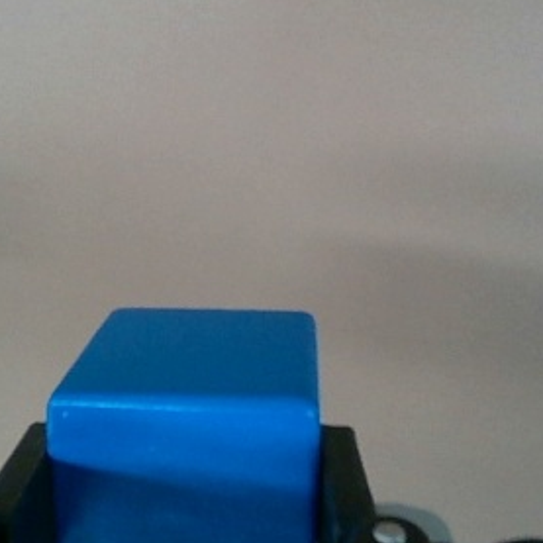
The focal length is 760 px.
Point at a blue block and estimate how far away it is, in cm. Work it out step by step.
Position in the image: (185, 493)
Edge pixels: (50, 469), (319, 475)
Size in pixels = sqrt((319 - 50)**2 + (475 - 469)**2) = 269 px
Real size ~ 4.8 cm
Distance = focal length * real size / size in pixels = 760 * 4.8 / 269 = 13.6 cm
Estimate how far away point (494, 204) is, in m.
0.453
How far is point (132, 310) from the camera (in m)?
0.177
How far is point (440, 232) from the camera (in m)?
0.459
